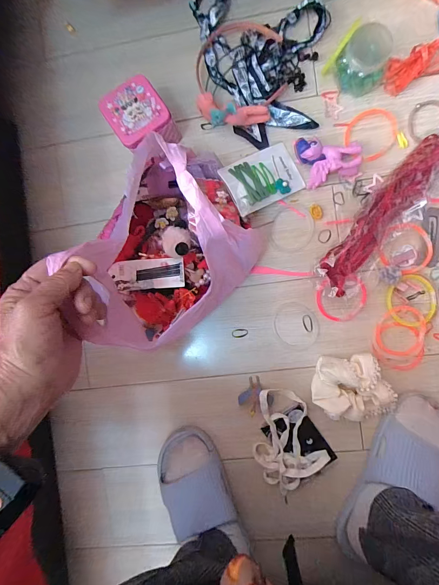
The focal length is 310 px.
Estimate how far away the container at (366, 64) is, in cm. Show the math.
Endpoints: (376, 22), (350, 95)
Real size ≈ 10.4 cm
Size in the image = √((376 - 350)² + (95 - 22)²) = 77 px
Depth = focal length · real size / size in the image = 310 · 10.4 / 77 = 41.9 cm
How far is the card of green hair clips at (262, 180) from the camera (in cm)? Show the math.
Endpoints: (231, 194), (295, 163)
Real size ≈ 10.0 cm
Size in the image = √((295 - 231)² + (194 - 163)²) = 71 px
Depth = focal length · real size / size in the image = 310 · 10.0 / 71 = 43.7 cm
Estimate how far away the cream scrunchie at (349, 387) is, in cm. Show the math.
Endpoints: (310, 393), (397, 393)
Real size ≈ 12.0 cm
Size in the image = 397 - 310 = 87 px
Depth = focal length · real size / size in the image = 310 · 12.0 / 87 = 42.8 cm
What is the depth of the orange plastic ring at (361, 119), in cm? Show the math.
Endpoints: (344, 132), (398, 132)
Real size ≈ 7.8 cm
Size in the image = 398 - 344 = 54 px
Depth = focal length · real size / size in the image = 310 · 7.8 / 54 = 44.8 cm
